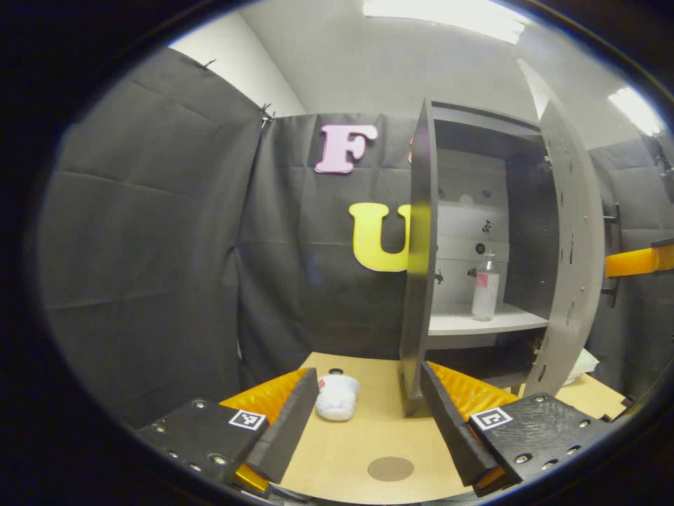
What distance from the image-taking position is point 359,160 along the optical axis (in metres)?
1.000

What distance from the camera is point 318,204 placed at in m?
0.989

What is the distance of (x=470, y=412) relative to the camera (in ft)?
0.225

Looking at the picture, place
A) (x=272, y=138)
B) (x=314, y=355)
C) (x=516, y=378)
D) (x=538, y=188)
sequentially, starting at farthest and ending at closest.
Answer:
(x=272, y=138), (x=314, y=355), (x=538, y=188), (x=516, y=378)

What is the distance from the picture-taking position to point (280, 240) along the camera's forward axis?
983 millimetres

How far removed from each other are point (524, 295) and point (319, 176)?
3.326 ft

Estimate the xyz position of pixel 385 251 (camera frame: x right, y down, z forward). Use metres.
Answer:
(0.197, -0.008, 0.907)

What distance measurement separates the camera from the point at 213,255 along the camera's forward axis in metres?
0.854

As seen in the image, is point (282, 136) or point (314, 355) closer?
point (314, 355)

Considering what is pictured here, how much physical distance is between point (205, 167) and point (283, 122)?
590mm

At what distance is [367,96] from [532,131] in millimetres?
2664

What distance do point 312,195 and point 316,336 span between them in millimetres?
730

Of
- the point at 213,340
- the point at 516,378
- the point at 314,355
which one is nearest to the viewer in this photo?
the point at 516,378

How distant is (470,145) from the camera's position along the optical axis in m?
0.592

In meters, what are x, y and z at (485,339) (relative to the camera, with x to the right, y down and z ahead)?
(0.541, 0.372, 0.641)

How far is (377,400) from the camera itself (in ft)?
1.914

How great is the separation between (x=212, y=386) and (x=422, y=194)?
3.769ft

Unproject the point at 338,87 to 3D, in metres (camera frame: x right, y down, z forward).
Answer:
(-0.094, -2.410, 2.138)

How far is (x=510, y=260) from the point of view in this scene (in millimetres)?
625

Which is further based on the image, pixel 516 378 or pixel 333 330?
pixel 333 330

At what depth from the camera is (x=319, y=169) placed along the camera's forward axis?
3.350 feet

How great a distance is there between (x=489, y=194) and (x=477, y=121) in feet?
1.141

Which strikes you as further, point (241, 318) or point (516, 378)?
point (241, 318)
